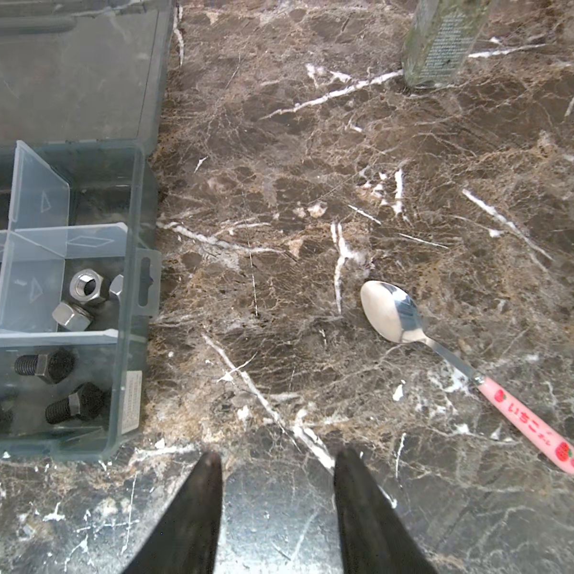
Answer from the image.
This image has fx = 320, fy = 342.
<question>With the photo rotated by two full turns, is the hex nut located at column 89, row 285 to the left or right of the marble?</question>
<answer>left</answer>
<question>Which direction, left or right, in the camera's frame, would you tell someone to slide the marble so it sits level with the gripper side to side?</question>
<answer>left</answer>
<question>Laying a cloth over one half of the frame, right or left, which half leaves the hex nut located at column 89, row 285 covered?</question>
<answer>left</answer>
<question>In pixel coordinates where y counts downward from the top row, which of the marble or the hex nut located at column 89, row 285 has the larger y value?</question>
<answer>the hex nut</answer>
